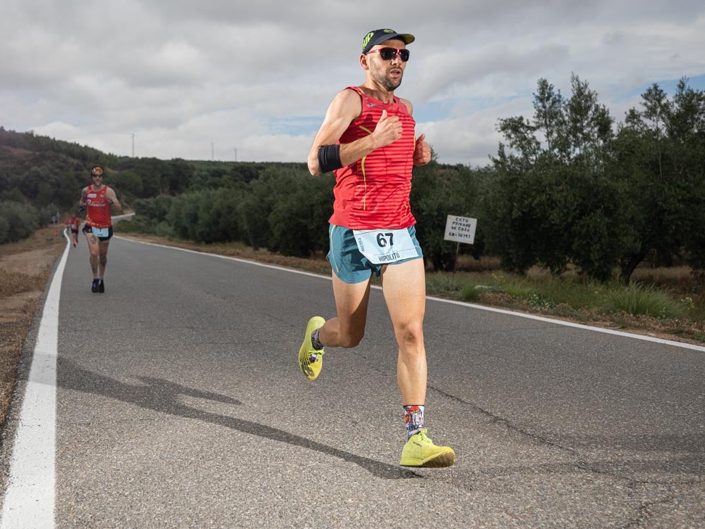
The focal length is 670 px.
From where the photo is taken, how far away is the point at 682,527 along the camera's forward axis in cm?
260

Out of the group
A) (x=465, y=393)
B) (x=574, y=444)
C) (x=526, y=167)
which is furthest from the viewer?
(x=526, y=167)

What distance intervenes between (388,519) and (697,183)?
26.4 meters

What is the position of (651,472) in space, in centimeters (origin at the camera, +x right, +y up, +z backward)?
(141, -98, -320)

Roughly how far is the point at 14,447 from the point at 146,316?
16.5ft

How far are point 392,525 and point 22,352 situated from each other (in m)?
4.75

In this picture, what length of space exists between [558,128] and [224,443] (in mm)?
37202

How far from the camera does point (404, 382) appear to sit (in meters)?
3.44

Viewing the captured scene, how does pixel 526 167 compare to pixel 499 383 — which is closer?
pixel 499 383

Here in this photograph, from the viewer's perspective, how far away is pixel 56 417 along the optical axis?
160 inches

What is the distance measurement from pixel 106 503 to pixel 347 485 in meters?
1.04

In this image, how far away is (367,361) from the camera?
5.81 m

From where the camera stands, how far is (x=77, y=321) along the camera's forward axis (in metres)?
7.99

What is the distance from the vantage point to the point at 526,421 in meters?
4.06

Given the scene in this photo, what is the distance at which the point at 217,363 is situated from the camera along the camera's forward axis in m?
5.71

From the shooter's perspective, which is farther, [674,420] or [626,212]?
[626,212]

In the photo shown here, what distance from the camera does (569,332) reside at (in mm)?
7349

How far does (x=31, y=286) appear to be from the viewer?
1247 centimetres

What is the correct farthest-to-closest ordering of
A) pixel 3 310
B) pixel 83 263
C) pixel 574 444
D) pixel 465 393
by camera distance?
1. pixel 83 263
2. pixel 3 310
3. pixel 465 393
4. pixel 574 444

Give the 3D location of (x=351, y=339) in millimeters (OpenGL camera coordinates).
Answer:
(-7, -437, -3878)

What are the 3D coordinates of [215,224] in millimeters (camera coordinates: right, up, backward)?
(-11798, 3442, -57291)

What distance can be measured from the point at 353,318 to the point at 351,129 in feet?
3.40

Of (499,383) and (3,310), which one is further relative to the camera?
(3,310)
